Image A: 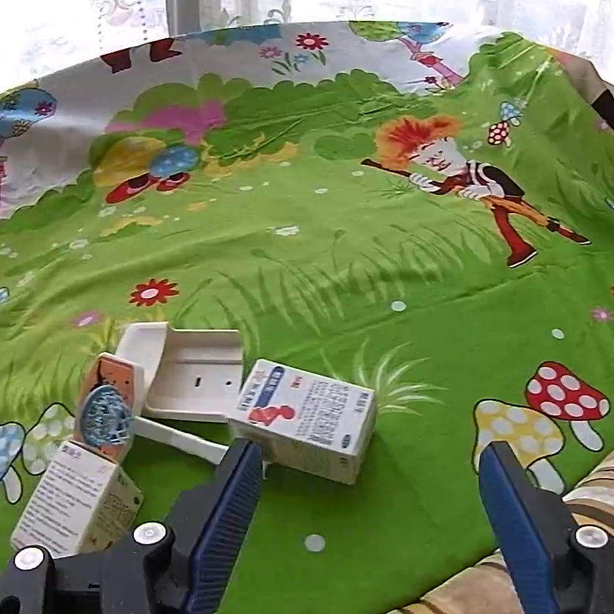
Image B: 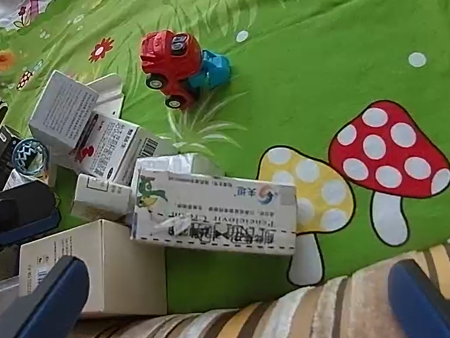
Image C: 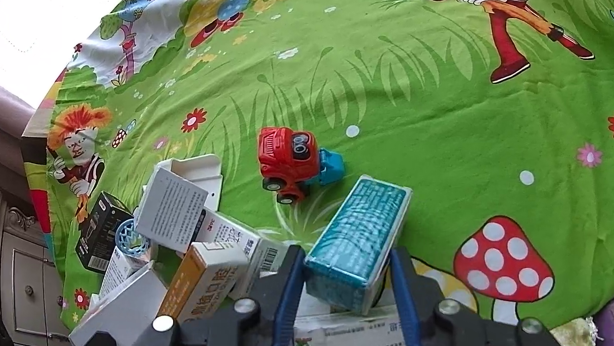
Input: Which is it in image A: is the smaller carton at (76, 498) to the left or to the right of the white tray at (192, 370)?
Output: Left
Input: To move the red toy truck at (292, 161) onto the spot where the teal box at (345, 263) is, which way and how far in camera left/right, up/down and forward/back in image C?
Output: Right: 3.0 cm; down: 4.3 cm; back: 4.5 cm
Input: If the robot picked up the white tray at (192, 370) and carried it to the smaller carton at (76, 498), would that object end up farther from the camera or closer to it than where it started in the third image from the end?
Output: Closer
